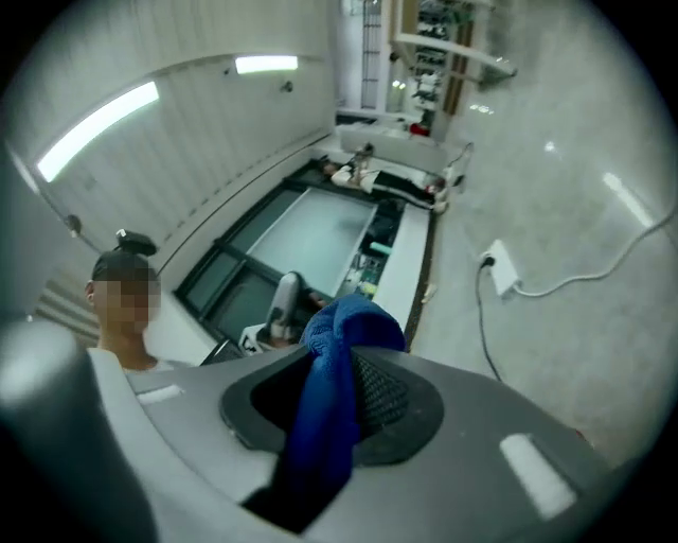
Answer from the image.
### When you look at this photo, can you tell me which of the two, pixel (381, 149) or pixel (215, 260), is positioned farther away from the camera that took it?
Pixel (381, 149)

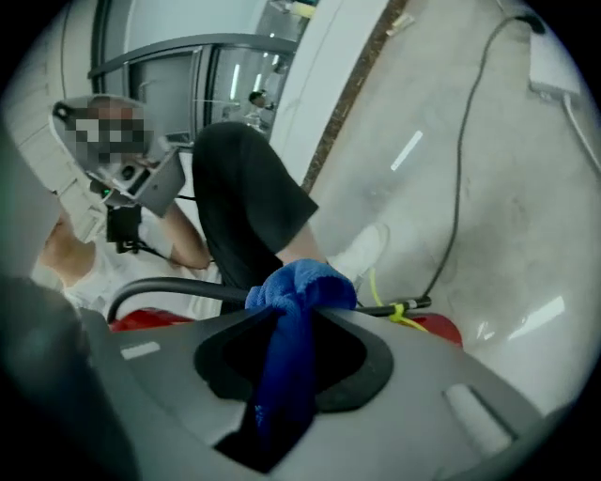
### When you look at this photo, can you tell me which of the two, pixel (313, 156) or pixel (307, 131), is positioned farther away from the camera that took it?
Pixel (313, 156)

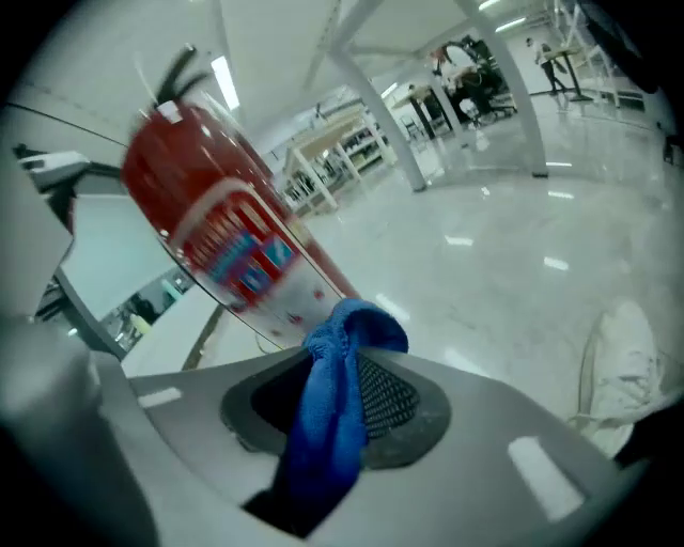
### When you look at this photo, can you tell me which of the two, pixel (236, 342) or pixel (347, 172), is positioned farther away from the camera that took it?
Pixel (347, 172)

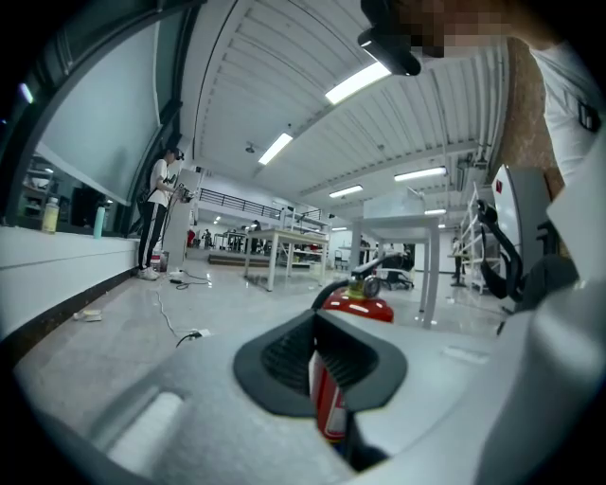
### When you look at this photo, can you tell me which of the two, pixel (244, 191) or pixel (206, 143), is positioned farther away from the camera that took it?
Pixel (244, 191)

